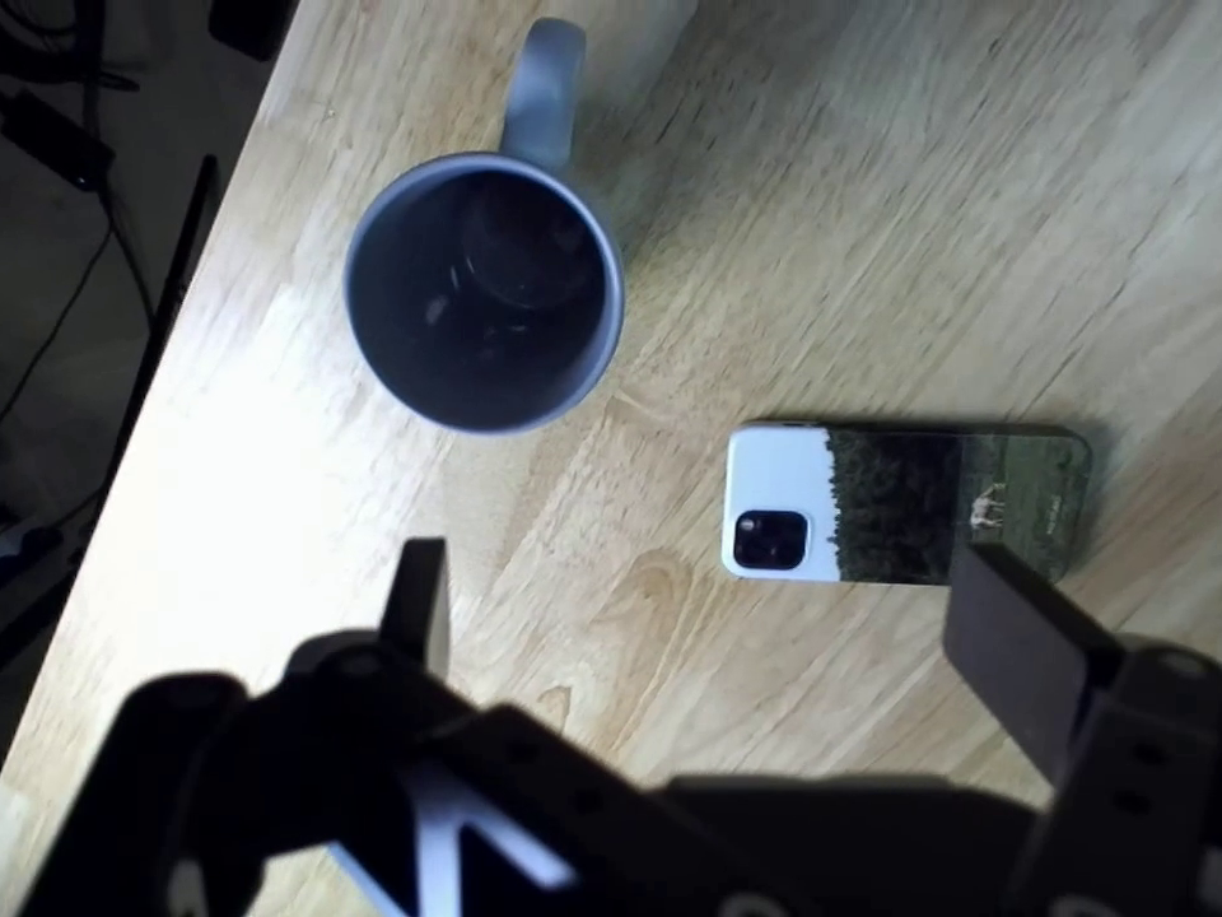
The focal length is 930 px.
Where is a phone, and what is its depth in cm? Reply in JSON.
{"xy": [856, 501], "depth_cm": 41.1}
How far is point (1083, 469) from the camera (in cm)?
39.3
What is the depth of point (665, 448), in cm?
42.3
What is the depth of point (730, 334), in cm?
39.9
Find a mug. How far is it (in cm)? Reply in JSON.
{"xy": [481, 269], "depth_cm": 39.3}
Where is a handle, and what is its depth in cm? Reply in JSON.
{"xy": [539, 122], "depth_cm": 27.8}
